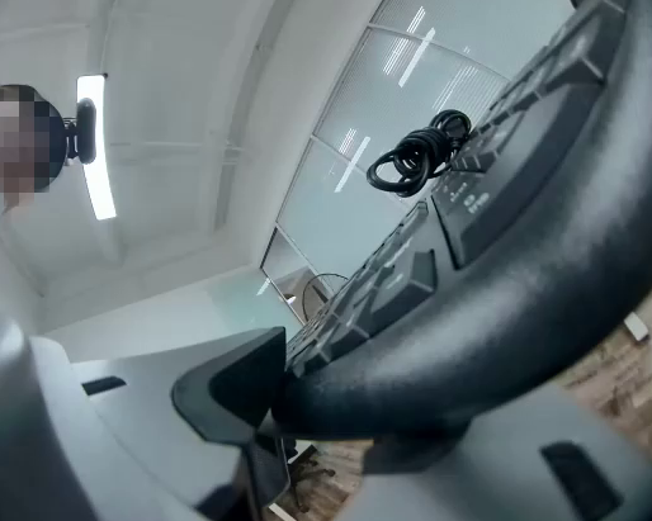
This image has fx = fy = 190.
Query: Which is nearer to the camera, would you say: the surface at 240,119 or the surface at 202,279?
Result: The surface at 240,119.
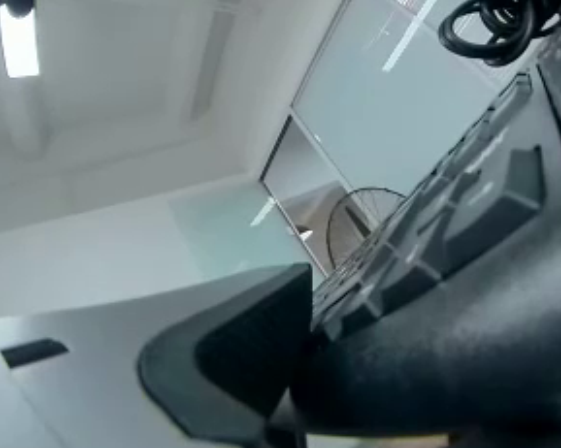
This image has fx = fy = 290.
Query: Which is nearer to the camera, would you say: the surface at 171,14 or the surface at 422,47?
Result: The surface at 422,47.
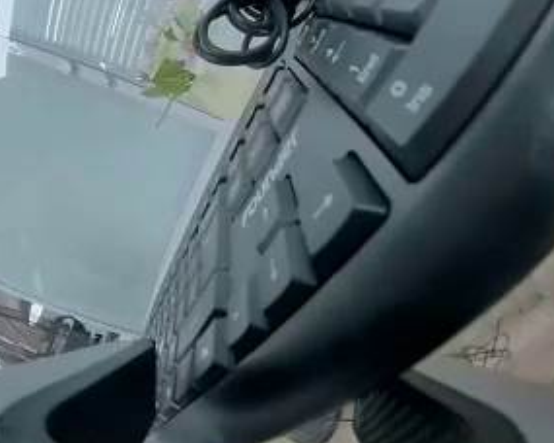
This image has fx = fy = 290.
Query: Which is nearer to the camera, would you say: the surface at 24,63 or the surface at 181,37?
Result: The surface at 181,37.
